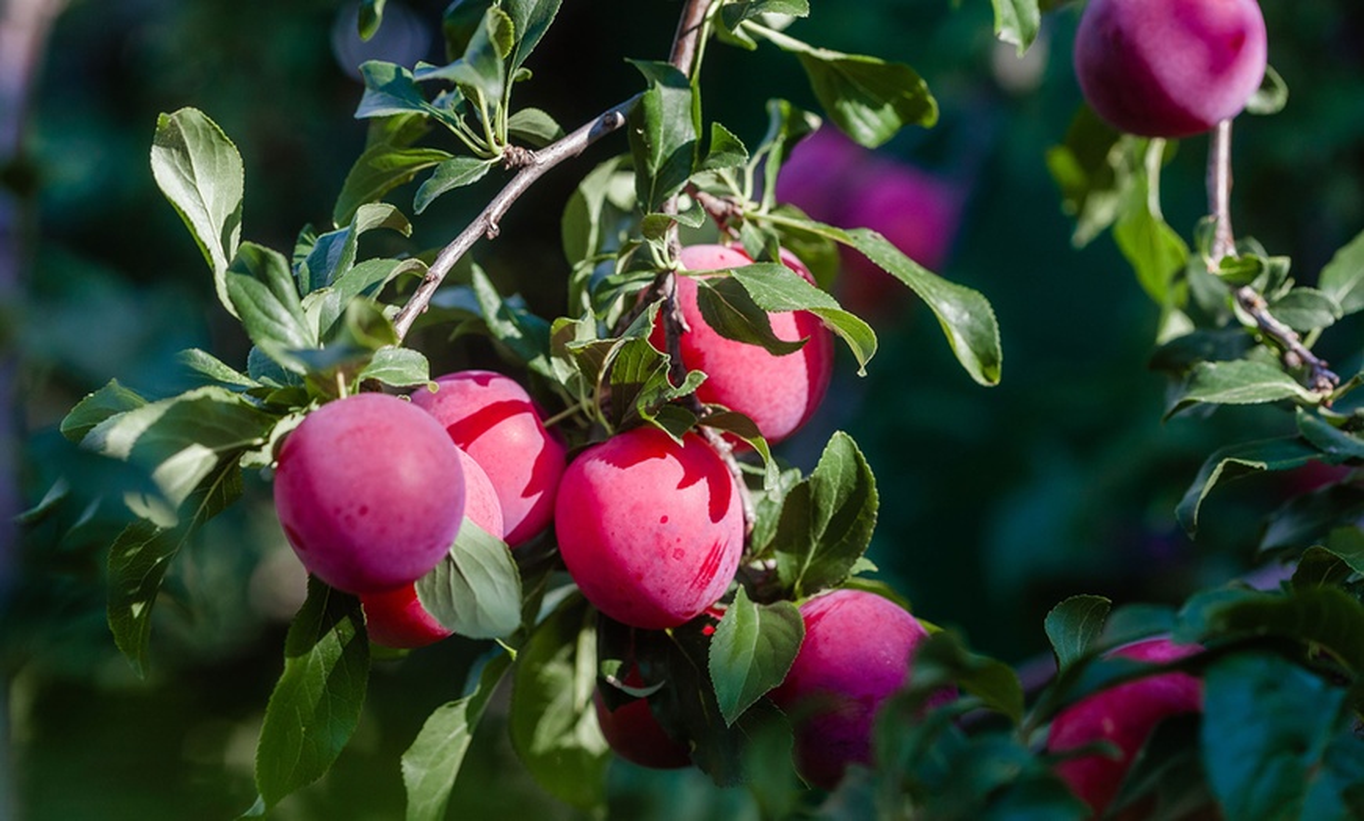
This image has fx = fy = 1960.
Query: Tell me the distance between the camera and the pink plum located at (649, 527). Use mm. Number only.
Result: 437
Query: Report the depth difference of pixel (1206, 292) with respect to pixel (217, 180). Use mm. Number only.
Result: 98
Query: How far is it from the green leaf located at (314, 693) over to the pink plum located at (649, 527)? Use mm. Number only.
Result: 82
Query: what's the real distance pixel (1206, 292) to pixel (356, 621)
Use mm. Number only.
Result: 251
